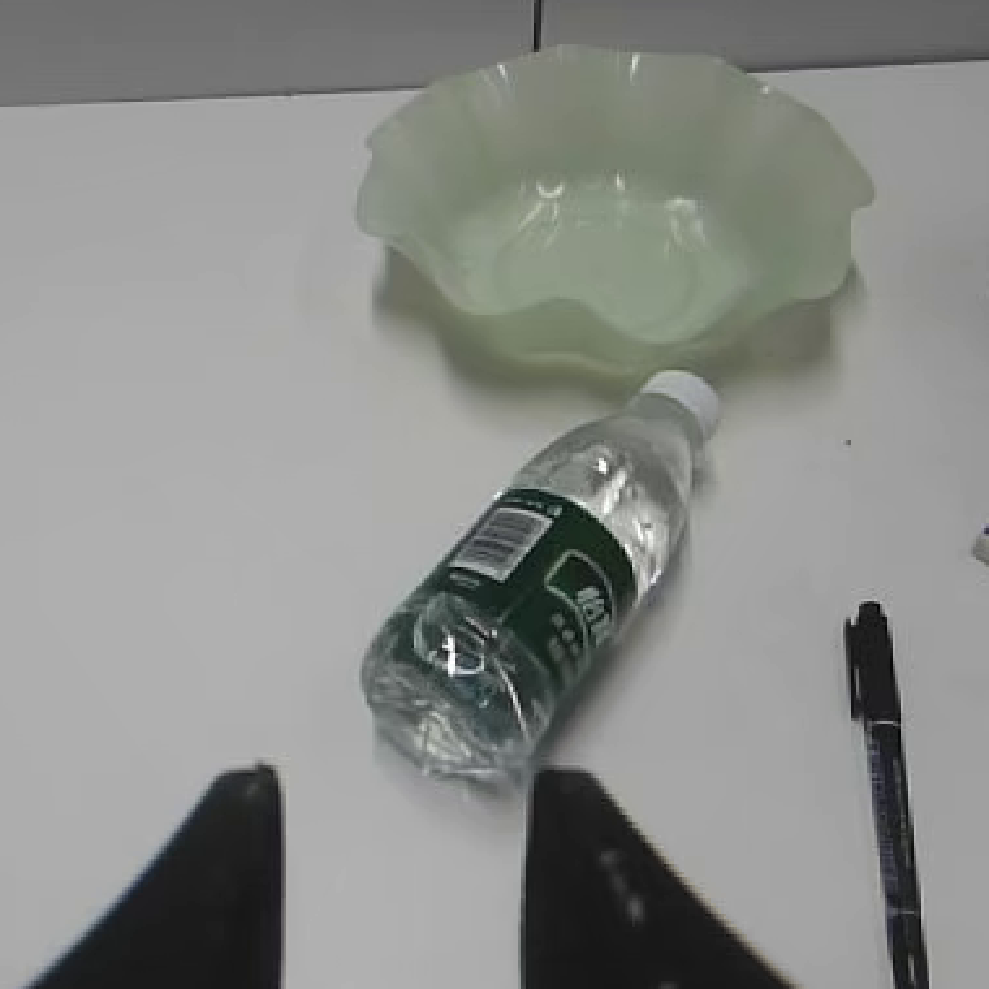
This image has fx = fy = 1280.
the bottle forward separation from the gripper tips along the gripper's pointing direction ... 23 cm
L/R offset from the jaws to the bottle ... right by 3 cm
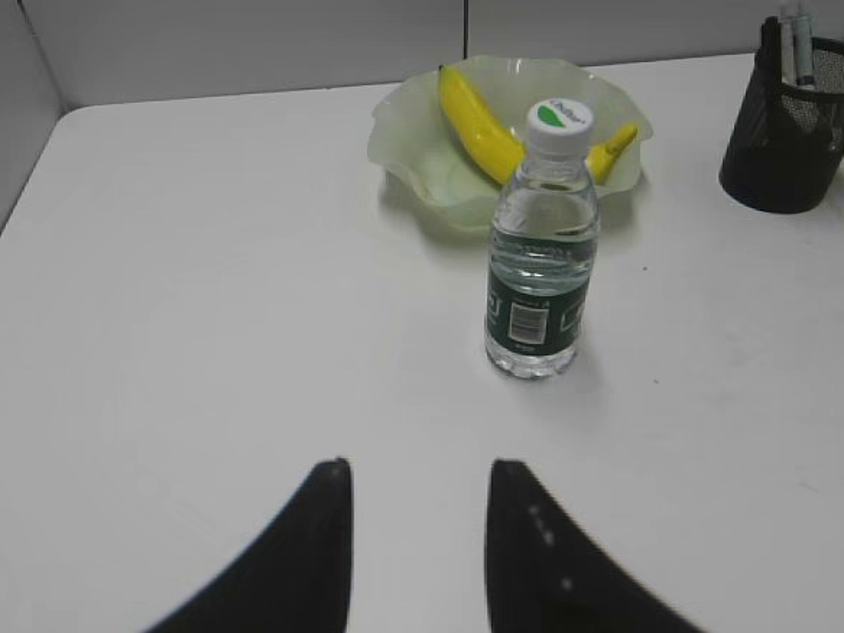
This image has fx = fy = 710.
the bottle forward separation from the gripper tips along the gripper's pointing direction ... 26 cm
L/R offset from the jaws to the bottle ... right by 7 cm
